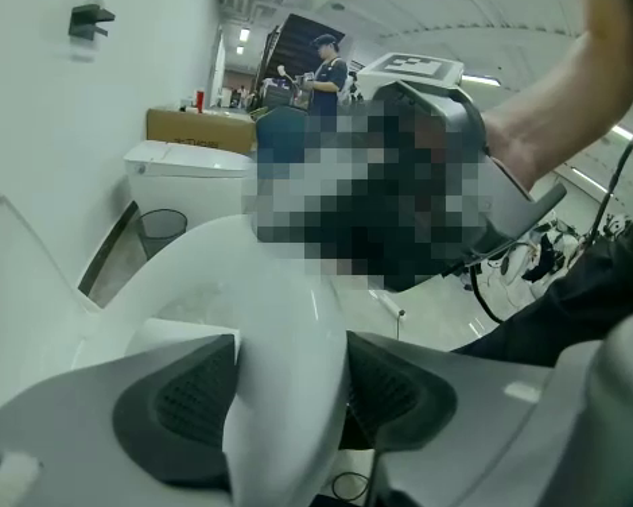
What's the distance from my viewpoint to the spot at 356,64? Answer in millimetres. Format: JSON
=> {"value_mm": 3249}
How far would I have to move to get from the spot at 356,64 to the spot at 437,339 in a straight line? Answer in millimetres. Format: JSON
=> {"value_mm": 4937}
Tell me the distance between the camera and the spot at 437,339. Answer in millimetres. Format: JSON
=> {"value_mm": 1143}
Which has the larger distance to the camera, the spot at 143,236 or the spot at 112,229? Format: JSON
=> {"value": "spot at 112,229"}
